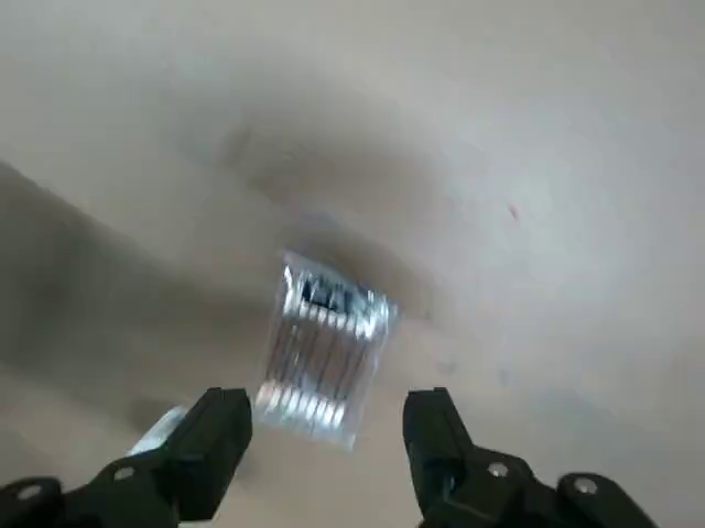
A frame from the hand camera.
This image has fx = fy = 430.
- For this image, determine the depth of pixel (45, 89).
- 26.3 cm
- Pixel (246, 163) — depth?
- 26.4 cm
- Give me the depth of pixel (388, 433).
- 30.0 cm
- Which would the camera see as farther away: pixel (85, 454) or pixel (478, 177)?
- pixel (85, 454)
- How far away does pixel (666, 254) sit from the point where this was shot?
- 25.7 cm
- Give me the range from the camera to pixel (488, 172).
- 25.5 cm
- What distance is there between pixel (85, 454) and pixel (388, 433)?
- 23.4 cm
